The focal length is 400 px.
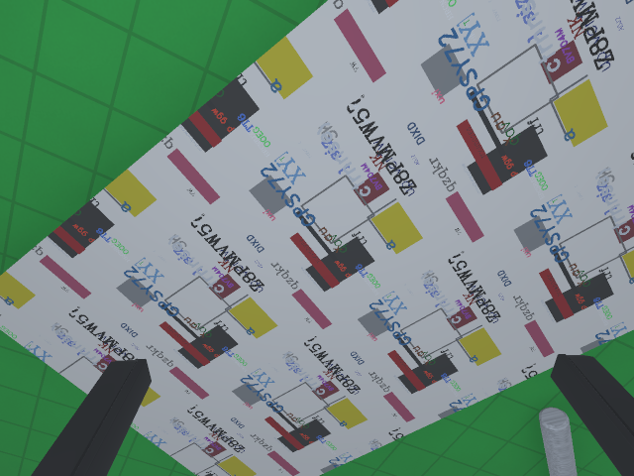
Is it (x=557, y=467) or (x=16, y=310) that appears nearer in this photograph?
(x=16, y=310)

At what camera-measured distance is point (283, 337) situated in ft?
0.474

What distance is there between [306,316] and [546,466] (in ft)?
0.539

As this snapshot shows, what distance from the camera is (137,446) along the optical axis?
0.648ft

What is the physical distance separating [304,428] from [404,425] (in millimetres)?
42

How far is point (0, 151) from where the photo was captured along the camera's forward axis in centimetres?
13.3

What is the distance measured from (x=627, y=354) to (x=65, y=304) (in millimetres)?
226

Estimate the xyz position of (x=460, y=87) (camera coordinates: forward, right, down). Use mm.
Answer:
(107, 39, -41)

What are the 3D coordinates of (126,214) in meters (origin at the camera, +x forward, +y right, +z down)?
(0.123, -0.060, -0.007)

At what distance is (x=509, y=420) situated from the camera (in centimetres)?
18.9

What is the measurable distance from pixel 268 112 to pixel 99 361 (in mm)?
114

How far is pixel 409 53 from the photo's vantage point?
10.3 centimetres

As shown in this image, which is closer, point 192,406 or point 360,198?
point 360,198

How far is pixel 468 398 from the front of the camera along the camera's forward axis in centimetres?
15.8

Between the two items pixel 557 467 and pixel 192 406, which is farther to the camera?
pixel 557 467

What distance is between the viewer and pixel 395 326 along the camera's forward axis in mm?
142

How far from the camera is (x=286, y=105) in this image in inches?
4.30

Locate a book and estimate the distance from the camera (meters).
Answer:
[357,233], 0.126 meters
